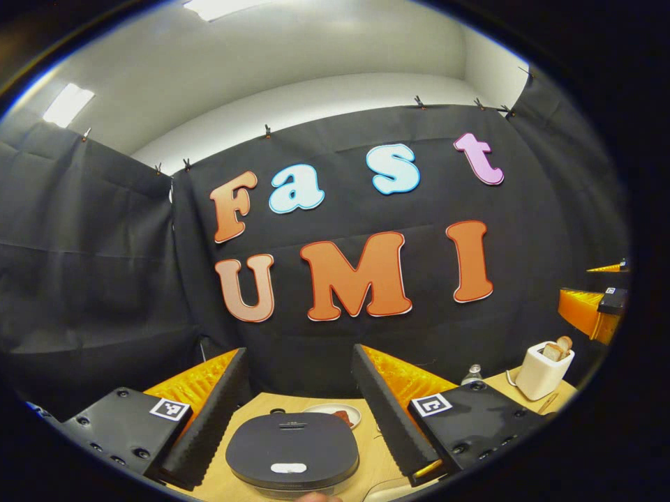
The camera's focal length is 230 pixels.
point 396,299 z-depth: 69.9 centimeters
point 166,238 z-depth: 91.5 centimeters
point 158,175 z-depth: 92.8 centimeters
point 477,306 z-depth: 62.7 centimeters
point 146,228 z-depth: 79.2 centimeters
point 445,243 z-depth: 69.4 centimeters
